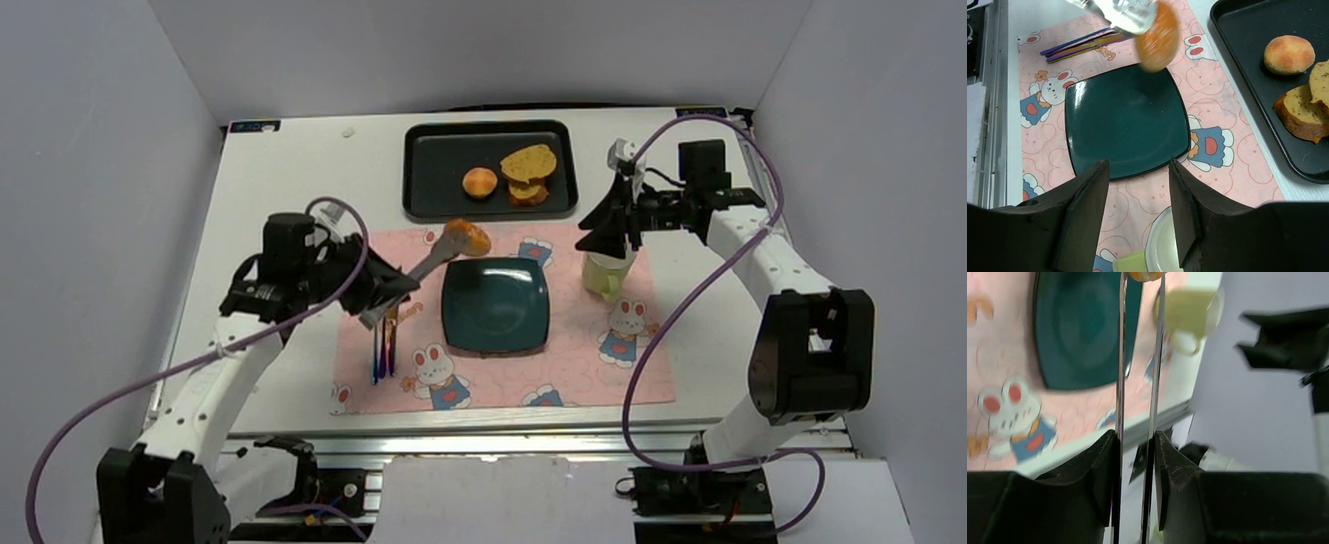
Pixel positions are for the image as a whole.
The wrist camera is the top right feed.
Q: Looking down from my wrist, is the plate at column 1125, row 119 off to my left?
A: yes
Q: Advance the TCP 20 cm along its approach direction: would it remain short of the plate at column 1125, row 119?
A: no
